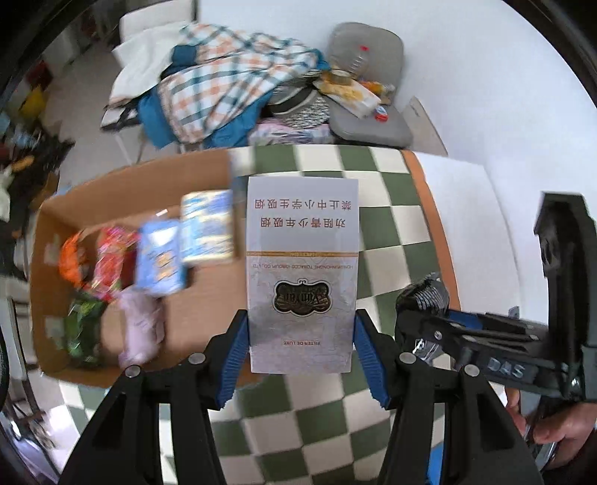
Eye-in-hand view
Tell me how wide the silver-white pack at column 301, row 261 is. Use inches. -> approximately 2.5 in
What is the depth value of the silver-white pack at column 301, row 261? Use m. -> approximately 0.122 m
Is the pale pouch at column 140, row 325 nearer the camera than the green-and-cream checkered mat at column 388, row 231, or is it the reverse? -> the pale pouch
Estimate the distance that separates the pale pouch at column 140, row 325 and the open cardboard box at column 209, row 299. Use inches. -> approximately 4.2 in
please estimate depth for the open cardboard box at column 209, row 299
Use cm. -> approximately 29.9 cm
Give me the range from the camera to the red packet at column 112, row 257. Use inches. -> approximately 9.9 in
